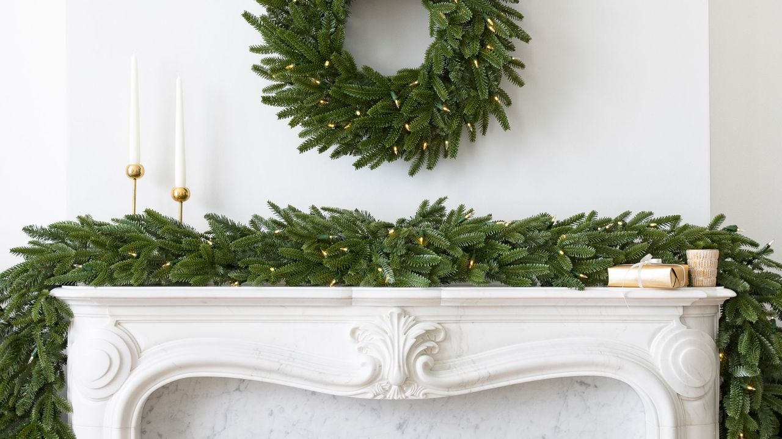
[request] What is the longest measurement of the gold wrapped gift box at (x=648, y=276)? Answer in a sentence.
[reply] Along its longest axis, the gold wrapped gift box at (x=648, y=276) measures 0.6 feet.
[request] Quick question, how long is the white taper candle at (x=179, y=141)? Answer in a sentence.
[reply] The estimate for the length of the white taper candle at (x=179, y=141) is 0.8 feet.
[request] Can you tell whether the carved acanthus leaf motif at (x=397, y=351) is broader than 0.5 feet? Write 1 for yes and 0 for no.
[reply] 1
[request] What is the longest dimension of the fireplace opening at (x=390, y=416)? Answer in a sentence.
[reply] Lengthwise, the fireplace opening at (x=390, y=416) comes in at around 3.8 feet.
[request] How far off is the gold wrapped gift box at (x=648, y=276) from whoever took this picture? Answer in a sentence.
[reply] The gold wrapped gift box at (x=648, y=276) sits 5.0 feet from the camera.
